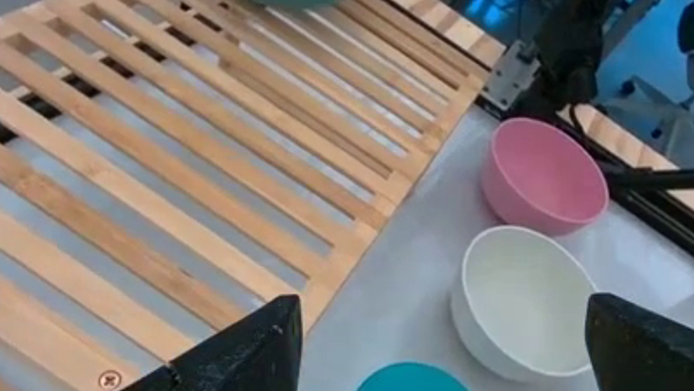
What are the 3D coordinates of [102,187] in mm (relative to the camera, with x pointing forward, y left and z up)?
(298, 124, 4)

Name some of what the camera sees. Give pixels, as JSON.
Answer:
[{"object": "slats", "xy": [147, 132]}]

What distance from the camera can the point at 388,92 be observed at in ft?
1.400

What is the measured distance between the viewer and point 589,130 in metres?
0.850

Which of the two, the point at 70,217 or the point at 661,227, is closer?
the point at 70,217

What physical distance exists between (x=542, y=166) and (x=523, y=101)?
0.130m

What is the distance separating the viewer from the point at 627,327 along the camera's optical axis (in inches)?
3.38

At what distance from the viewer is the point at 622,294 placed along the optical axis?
0.646 m

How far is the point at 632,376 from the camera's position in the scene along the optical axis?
0.277 feet

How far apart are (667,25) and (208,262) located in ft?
13.705

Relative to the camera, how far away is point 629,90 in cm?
294.8

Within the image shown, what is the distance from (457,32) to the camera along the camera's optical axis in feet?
2.891

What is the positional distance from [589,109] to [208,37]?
70.1cm

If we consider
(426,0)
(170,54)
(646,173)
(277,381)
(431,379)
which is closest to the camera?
(277,381)

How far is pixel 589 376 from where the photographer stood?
0.548 meters

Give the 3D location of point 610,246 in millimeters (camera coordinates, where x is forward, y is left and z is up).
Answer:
(698, -342, -66)

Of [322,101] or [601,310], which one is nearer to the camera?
[601,310]

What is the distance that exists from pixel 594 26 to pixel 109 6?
50.6 cm
